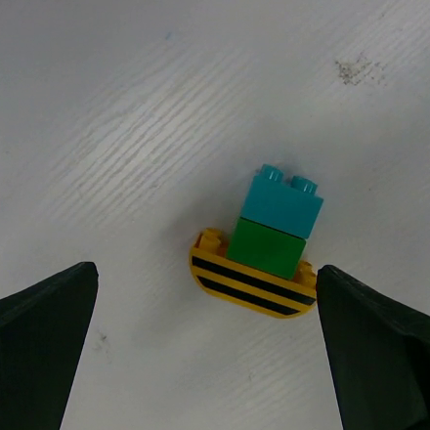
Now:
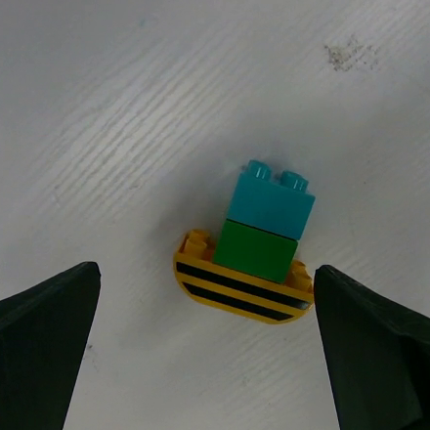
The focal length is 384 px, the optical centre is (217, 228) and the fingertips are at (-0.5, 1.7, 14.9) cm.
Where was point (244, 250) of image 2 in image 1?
[256, 247]
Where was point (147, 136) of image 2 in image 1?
[167, 139]
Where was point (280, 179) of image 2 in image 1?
[291, 182]
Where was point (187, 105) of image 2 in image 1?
[206, 112]
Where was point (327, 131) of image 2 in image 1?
[336, 140]
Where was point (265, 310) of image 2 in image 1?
[274, 305]
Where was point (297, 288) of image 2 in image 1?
[304, 285]
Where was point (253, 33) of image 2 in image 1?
[270, 48]
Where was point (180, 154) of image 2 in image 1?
[198, 157]
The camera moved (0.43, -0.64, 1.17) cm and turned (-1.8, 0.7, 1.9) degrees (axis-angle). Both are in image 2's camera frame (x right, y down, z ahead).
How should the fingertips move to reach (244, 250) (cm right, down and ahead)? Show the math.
Same point in image 1: (256, 247)
Lens distortion: small
Corrected for the turn = (256, 247) rotated by (1.8, -0.7, -1.9) degrees = (252, 234)
Parallax in y = 234 - 250 = -16 px
Pixels from centre = 234 - 228 = 6 px
Depth = (focal length * move down - pixels from centre * move ahead) / parallax = (384 * (-0.64) - 6 * 1.17) / (-16) = (-245.76 - 7.02) / (-16) = -252.78 / (-16) = 15.8 cm
Right of the camera = (x - centre x) * depth / focal length = (244 - 217) * 15.8 / 384 = 1.1 cm
Down from the camera = (y - centre y) * depth / focal length = (250 - 228) * 15.8 / 384 = 0.9 cm
Offset = (right, down, depth) - fingertips = (1.1, 0.9, 15.8) - (-0.5, 1.7, 14.9) = (1.6, -0.8, 0.9) cm
Between the fingers? maybe
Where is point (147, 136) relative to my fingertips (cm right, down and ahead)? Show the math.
Same point in image 1: (167, 139)
Lens distortion: small, but the parallax is too slight for a reliable depth
Depth ≈ 17.8 cm
Right of the camera = (x - centre x) * depth / focal length = (147 - 217) * 17.8 / 384 = -3.2 cm
Down from the camera = (y - centre y) * depth / focal length = (136 - 228) * 17.8 / 384 = -4.3 cm
Offset = (right, down, depth) - fingertips = (-3.2, -4.3, 17.8) - (-0.5, 1.7, 14.9) = (-2.7, -6.0, 2.9) cm
Between the fingers? no
